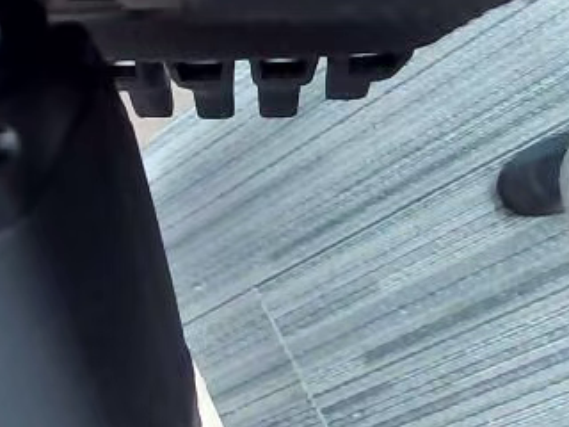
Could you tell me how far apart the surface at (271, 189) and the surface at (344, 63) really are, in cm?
56 cm
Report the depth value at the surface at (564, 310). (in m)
0.57 m
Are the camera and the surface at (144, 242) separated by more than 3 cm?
yes
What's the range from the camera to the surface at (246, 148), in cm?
66 cm
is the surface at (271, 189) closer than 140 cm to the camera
yes
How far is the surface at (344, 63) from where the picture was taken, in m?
0.10 m
